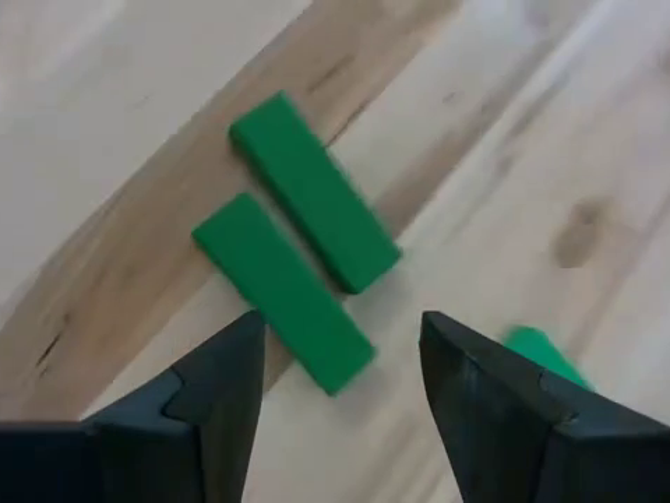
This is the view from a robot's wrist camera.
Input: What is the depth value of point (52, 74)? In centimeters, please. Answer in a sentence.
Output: Seen from the camera, point (52, 74) lies at a depth of 14.6cm.
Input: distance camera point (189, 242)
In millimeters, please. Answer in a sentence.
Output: The camera is separated from point (189, 242) by 157mm.
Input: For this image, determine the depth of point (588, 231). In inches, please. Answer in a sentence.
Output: Point (588, 231) lies at roughly 8.3in from the camera.
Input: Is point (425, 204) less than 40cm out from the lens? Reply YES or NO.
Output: YES
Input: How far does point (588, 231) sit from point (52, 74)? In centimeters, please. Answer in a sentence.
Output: The segment joining point (52, 74) and point (588, 231) has a length of 22.4cm.
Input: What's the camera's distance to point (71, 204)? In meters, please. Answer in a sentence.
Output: From the lens, point (71, 204) is about 0.146m away.
